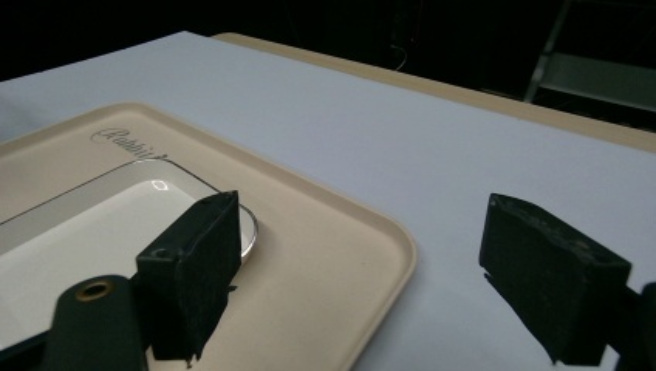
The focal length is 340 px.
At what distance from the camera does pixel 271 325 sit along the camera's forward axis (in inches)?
7.44

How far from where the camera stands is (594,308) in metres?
0.06

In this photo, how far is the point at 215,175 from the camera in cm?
29.4

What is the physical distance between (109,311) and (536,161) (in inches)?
13.39

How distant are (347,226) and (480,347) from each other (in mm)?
111

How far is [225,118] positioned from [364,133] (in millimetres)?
159

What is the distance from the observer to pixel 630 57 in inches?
51.41

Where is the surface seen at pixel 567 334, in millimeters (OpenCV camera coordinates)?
(48, 30, 66)

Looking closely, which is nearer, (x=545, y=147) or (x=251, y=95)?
(x=545, y=147)

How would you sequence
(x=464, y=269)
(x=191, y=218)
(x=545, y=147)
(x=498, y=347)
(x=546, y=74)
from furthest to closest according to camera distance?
(x=546, y=74)
(x=545, y=147)
(x=464, y=269)
(x=498, y=347)
(x=191, y=218)

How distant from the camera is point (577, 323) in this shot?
0.07 metres

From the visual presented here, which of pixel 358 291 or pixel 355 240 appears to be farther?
pixel 355 240

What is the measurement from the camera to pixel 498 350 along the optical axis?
17.8 centimetres

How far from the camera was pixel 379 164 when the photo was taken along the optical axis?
1.010 feet

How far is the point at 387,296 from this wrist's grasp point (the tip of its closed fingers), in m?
0.11

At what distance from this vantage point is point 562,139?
33.2 centimetres

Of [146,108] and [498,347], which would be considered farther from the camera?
[146,108]

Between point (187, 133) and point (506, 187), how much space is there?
0.994 ft

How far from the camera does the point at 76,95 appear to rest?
1.418ft

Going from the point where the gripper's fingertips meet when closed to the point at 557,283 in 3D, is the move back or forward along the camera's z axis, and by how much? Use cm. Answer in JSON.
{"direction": "back", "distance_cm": 4.4}

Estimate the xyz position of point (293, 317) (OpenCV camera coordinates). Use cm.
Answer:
(-2.0, 7.6, 19.3)

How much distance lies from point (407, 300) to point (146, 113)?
1.122 feet

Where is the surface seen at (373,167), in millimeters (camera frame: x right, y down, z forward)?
(42, -16, 304)

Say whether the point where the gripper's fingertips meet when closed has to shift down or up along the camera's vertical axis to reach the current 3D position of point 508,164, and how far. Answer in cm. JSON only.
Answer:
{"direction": "up", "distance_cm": 2.5}

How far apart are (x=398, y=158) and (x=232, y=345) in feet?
0.69

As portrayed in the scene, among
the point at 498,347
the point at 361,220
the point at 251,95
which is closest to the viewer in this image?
the point at 498,347

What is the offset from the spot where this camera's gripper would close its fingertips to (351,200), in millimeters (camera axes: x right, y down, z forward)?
(10, 5, 141)
